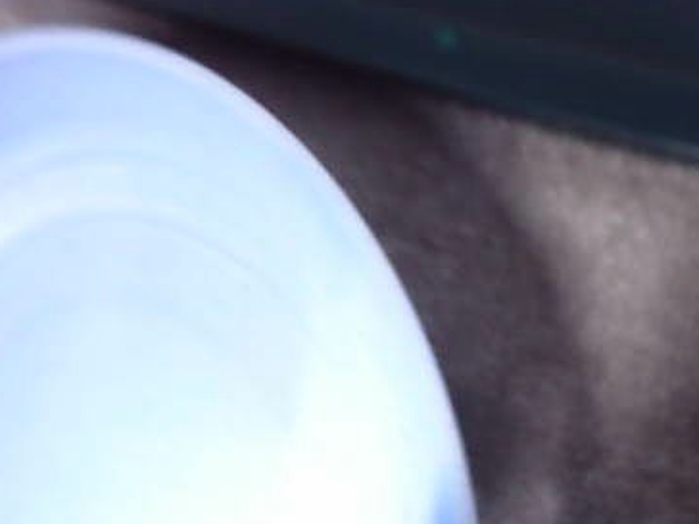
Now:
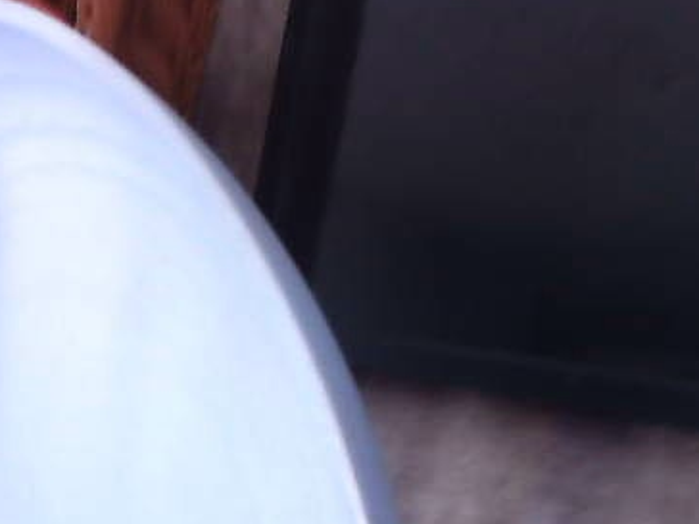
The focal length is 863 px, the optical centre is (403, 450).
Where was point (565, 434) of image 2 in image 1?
[420, 134]
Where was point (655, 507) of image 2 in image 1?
[533, 256]
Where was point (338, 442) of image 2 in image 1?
moved
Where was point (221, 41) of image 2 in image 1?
out of view
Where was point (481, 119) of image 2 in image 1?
out of view
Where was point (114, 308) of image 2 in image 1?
out of view
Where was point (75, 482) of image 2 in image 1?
out of view
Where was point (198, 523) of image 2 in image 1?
out of view
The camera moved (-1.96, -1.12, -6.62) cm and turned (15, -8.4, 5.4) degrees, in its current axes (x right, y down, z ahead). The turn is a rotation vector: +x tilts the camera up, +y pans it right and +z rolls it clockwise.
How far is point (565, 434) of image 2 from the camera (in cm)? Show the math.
In image 1: (420, 134)
Lens distortion: small
Corrected for the turn = (420, 134) rotated by (-15, 8.4, -5.4) degrees = (525, 365)
Disparity in y = 365 - 434 = -69 px
Pixels from centre = 365 - 450 = -85 px
Depth = (focal length * move down - pixels from centre * move ahead) / disparity = (863 * (-1.12) - (-85) * (-6.62)) / (-69) = (-966.56 - 562.7) / (-69) = -1529.26 / (-69) = 22.2 cm
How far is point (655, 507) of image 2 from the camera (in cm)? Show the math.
In image 1: (533, 256)
Lens distortion: small
Corrected for the turn = (533, 256) rotated by (-15, 8.4, -5.4) degrees = (653, 465)
Disparity in y = 465 - 507 = -42 px
Pixels from centre = 465 - 450 = 15 px
Depth = (focal length * move down - pixels from centre * move ahead) / disparity = (863 * (-1.12) - 15 * (-6.62)) / (-42) = (-966.56 - (-99.3)) / (-42) = -867.26 / (-42) = 20.6 cm
